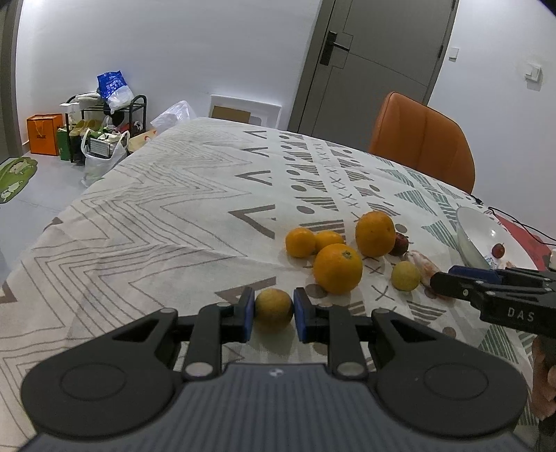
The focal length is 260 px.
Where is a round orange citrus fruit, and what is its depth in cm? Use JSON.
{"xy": [336, 266], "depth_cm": 17.9}
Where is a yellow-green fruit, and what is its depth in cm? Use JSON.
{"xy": [406, 276], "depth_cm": 20.3}
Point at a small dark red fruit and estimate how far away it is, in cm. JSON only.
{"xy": [497, 248], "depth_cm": 29.8}
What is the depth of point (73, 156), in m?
1.43
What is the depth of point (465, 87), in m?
1.03
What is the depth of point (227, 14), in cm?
113.0
